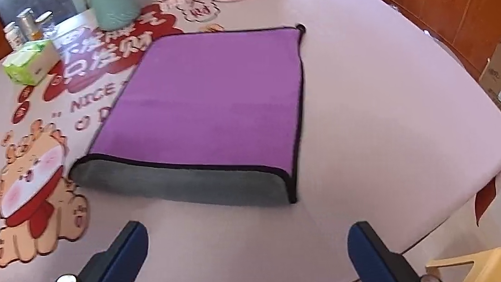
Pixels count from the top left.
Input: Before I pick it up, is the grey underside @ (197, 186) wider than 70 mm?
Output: No.
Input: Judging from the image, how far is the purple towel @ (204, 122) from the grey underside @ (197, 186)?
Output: Approx. 98 mm.
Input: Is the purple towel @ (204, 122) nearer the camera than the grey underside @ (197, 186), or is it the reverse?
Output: The grey underside.
